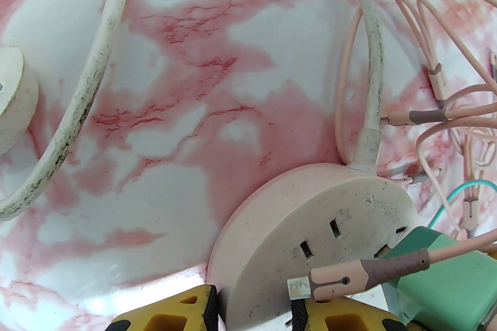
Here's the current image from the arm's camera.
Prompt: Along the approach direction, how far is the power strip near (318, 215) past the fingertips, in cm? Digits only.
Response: 0.6

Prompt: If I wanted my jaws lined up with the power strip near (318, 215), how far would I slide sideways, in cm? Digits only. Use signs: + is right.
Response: 2.6

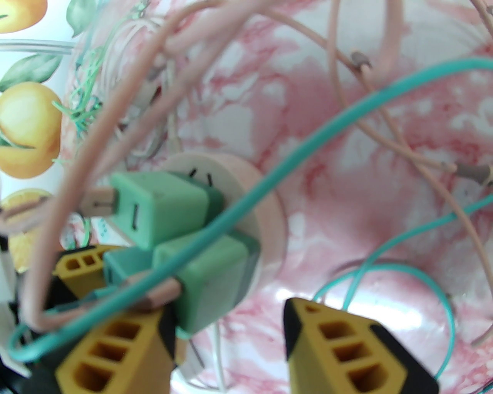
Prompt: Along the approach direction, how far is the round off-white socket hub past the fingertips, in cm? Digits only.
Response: 6.2

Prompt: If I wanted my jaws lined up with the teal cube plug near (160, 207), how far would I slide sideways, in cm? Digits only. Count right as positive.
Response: -3.0

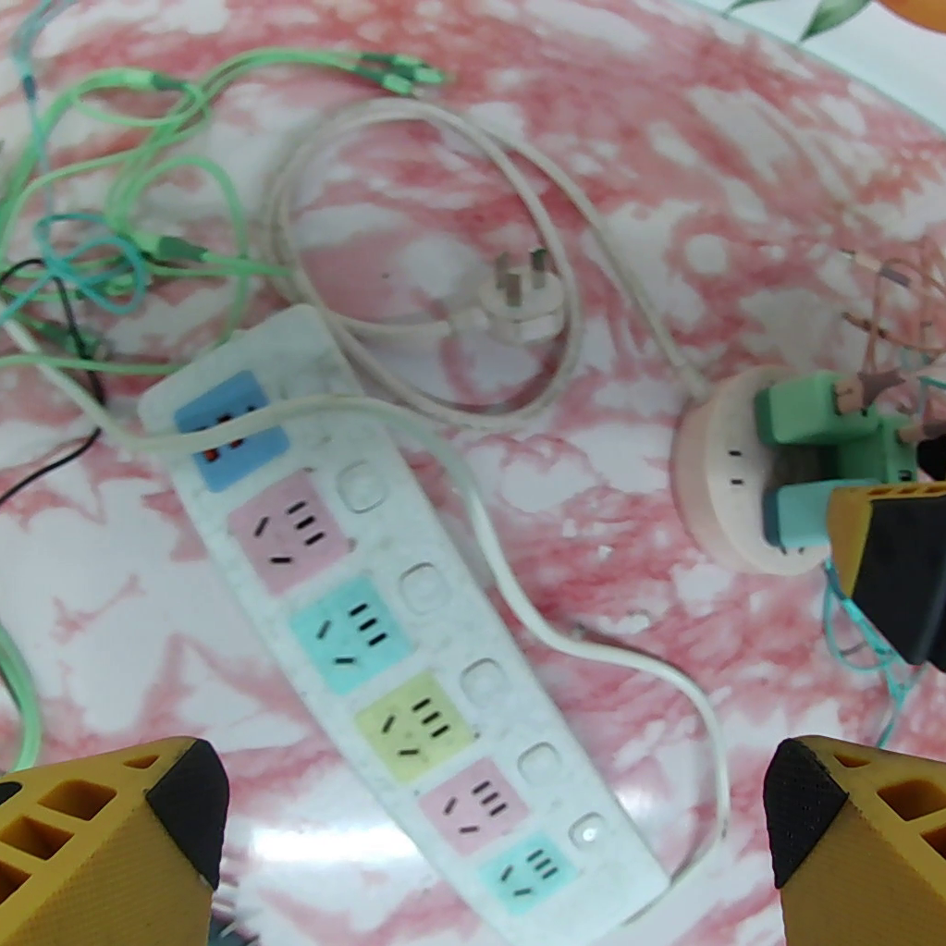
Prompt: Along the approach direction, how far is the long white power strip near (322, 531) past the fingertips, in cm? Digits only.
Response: 12.1

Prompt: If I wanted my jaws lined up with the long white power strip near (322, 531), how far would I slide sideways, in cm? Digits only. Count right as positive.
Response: -4.8

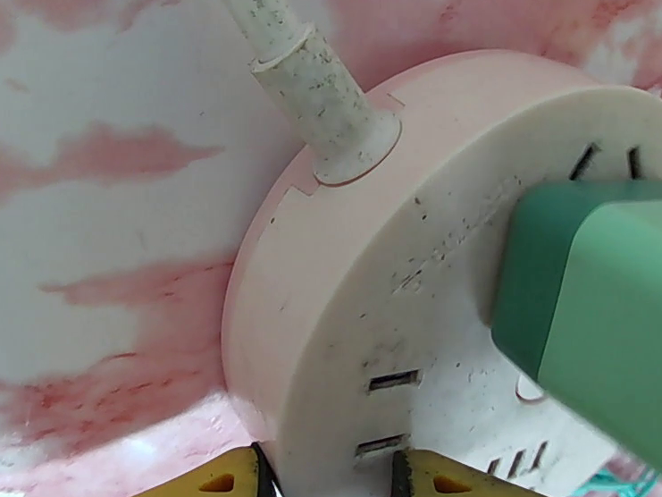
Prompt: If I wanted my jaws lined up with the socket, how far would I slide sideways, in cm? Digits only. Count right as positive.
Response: 0.9

